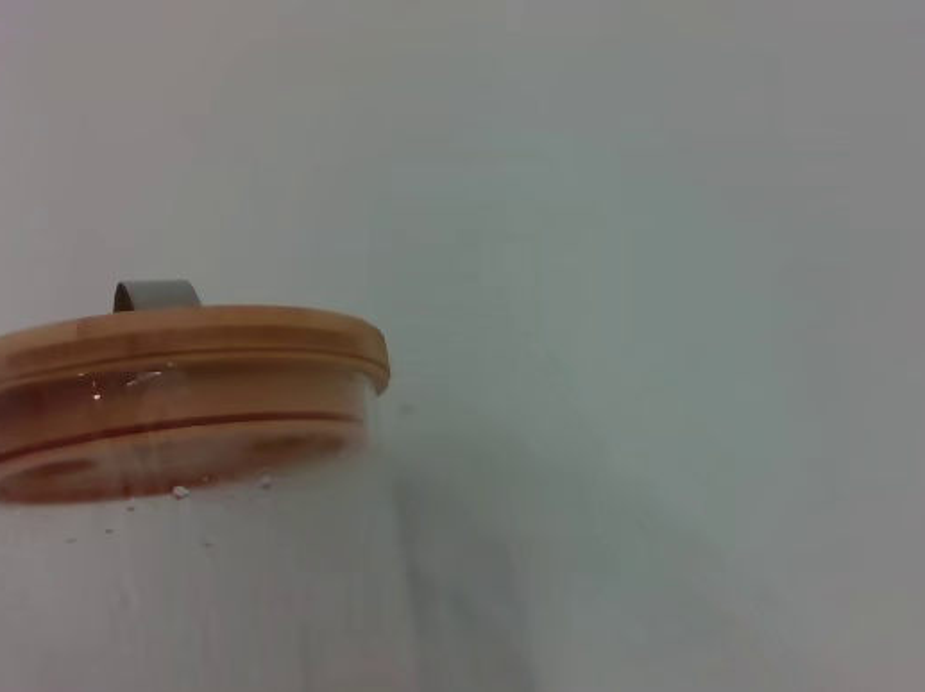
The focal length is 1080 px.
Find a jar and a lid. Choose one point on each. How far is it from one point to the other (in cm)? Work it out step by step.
Jar: pixel (170, 589), depth ≈ 30.7 cm
Lid: pixel (154, 401), depth ≈ 29.8 cm
Difference across the image ≈ 5.3 cm
Depth difference = 30.7 - 29.8 = 0.9 cm
Distance = sqrt(difference across the image^2 + depth difference^2) = sqrt(5.3^2 + 0.9^2) = 5.4 cm
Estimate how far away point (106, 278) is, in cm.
52.6
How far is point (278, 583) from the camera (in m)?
0.318
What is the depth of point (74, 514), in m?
0.306
